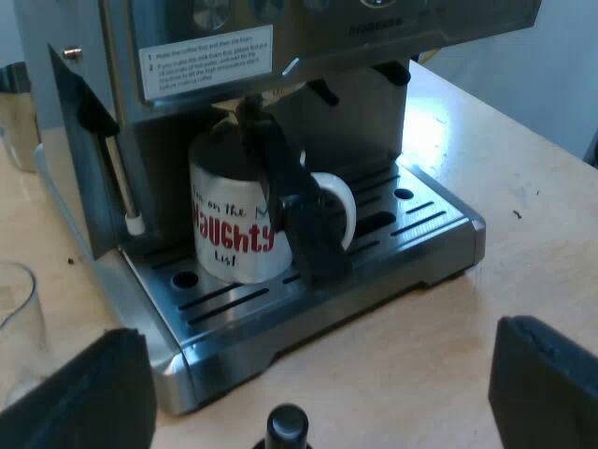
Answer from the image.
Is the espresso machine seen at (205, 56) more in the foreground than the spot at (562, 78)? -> yes
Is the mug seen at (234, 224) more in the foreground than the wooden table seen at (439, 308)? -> yes
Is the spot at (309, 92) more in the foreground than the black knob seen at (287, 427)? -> no
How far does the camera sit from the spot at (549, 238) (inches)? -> 23.1
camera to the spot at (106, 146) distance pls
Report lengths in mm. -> 380
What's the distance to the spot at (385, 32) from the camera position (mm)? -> 324
